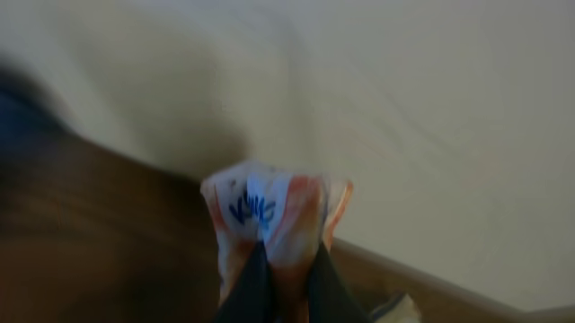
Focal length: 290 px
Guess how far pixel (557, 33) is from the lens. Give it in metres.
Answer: 0.15 metres.
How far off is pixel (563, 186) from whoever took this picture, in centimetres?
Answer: 25 centimetres.
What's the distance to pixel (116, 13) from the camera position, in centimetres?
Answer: 14 centimetres.
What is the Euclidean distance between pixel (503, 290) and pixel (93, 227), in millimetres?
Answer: 533 millimetres.
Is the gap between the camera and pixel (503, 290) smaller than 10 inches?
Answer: No.
